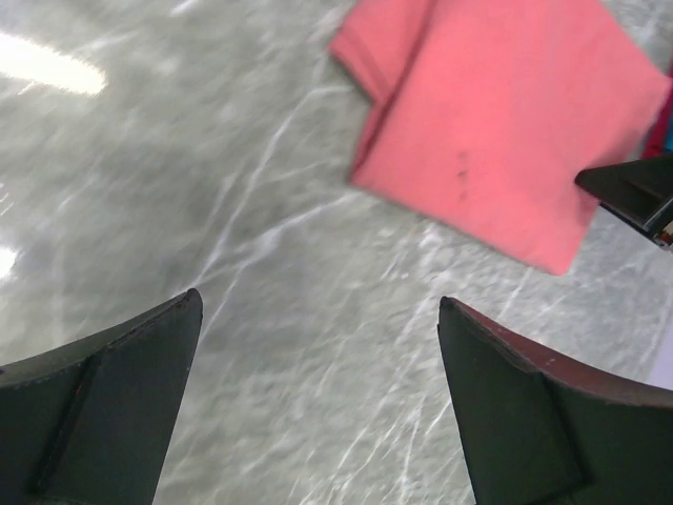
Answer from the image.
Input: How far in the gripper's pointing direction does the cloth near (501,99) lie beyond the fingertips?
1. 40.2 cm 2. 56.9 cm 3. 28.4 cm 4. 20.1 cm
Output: 4.
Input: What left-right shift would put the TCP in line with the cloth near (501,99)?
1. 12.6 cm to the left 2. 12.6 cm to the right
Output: 2.
